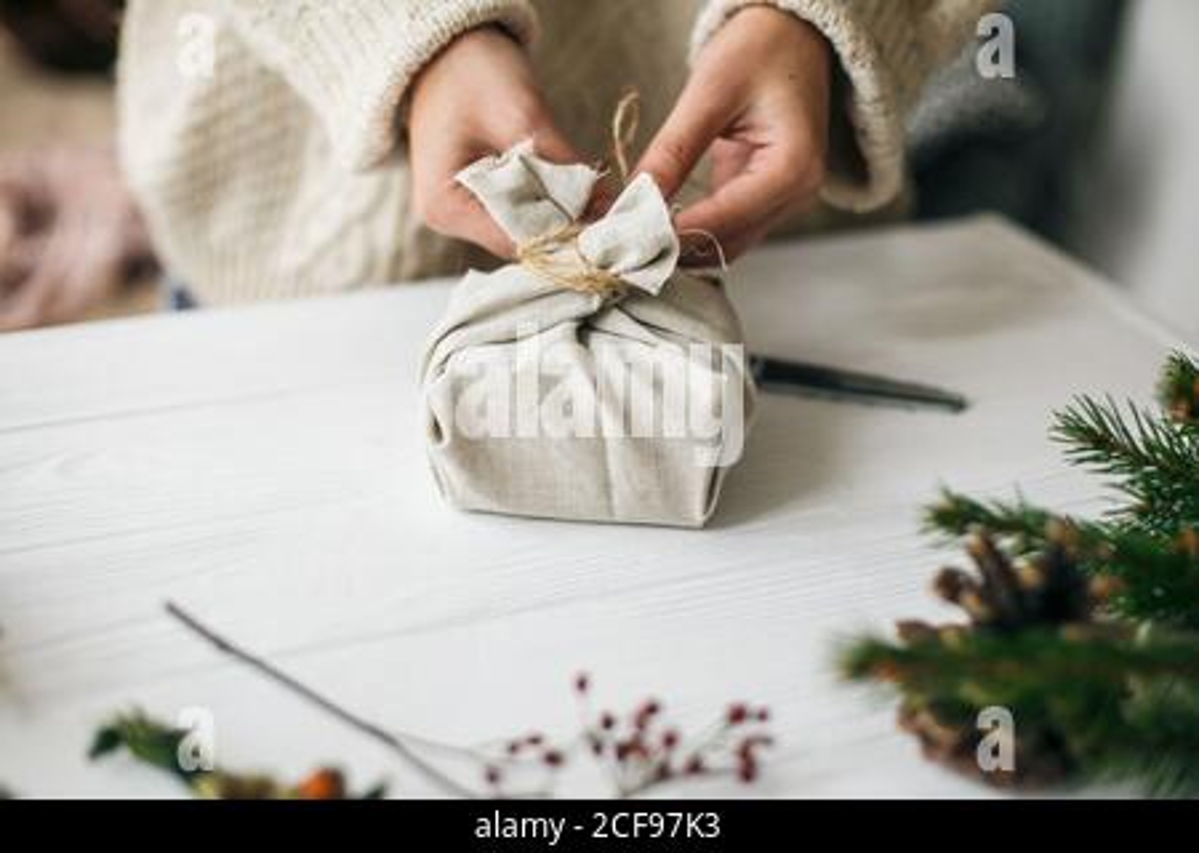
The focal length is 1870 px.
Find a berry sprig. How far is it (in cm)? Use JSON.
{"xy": [638, 747], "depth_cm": 75.9}
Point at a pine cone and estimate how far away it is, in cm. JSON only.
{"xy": [1021, 587], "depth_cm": 75.0}
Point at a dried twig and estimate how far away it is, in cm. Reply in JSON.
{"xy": [323, 705], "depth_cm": 78.8}
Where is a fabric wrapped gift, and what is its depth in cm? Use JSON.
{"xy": [584, 361], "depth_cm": 85.1}
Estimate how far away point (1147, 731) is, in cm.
70.4
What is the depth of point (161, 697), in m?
0.792
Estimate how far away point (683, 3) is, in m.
1.120
